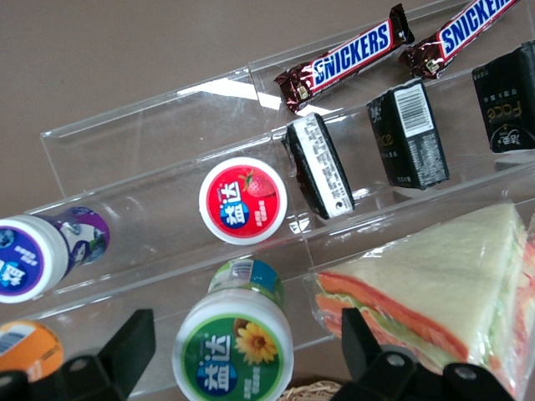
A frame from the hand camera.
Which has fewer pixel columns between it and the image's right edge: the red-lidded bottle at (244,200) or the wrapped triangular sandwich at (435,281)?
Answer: The wrapped triangular sandwich
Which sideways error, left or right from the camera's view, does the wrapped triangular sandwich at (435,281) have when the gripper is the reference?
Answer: Right
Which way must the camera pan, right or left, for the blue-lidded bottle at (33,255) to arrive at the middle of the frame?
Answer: Left
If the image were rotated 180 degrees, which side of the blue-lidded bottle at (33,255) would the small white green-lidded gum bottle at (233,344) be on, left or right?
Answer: Left
